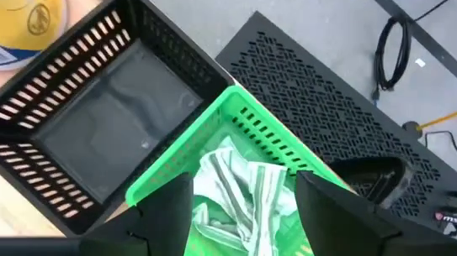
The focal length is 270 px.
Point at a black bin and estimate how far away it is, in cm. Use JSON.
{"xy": [102, 129], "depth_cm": 23.2}
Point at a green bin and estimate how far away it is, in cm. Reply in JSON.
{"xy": [215, 142], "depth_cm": 24.1}
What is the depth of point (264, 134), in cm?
21.7
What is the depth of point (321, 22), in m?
1.178
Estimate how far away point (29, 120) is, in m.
0.210
